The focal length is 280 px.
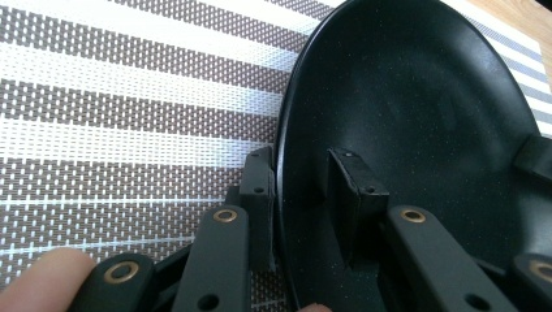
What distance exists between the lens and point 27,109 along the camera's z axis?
0.080 meters

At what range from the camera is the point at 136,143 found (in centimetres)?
9.3

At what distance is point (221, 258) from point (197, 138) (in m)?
0.059

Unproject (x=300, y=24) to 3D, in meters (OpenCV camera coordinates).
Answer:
(0.012, -0.065, 0.138)

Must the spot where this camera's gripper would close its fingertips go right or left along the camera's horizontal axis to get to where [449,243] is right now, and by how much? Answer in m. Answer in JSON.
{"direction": "right", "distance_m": 0.028}

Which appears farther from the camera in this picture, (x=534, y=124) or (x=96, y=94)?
(x=534, y=124)

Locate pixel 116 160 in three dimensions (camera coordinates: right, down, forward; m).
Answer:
(-0.050, 0.001, 0.089)

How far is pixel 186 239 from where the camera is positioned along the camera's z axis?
9.5 cm

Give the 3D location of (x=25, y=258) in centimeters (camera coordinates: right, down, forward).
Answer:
(-6.7, 2.7, 7.5)

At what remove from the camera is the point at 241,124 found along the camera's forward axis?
113mm

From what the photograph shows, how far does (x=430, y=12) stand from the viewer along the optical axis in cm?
14.6

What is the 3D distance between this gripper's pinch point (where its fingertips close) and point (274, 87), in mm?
40

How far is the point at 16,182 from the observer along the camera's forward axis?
0.076 m

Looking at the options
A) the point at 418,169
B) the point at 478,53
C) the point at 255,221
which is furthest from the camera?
the point at 478,53

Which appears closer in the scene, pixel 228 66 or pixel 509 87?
pixel 228 66

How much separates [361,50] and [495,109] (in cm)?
12.3

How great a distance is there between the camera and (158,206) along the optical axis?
0.093 m

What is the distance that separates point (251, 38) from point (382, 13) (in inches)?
2.32

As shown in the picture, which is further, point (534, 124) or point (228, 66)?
point (534, 124)

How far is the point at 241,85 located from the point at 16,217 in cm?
8.3

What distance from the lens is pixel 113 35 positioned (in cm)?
9.5

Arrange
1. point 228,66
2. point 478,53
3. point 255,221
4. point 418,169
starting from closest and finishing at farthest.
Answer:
point 255,221, point 228,66, point 418,169, point 478,53

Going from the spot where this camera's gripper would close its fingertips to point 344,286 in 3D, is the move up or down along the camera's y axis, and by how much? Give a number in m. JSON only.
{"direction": "down", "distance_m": 0.038}

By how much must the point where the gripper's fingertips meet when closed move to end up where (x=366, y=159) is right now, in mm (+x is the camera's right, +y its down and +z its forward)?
(30, -6, 11)

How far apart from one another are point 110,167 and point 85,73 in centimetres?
3.1

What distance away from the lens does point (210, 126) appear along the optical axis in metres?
0.106

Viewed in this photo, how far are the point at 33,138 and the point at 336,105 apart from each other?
100 millimetres
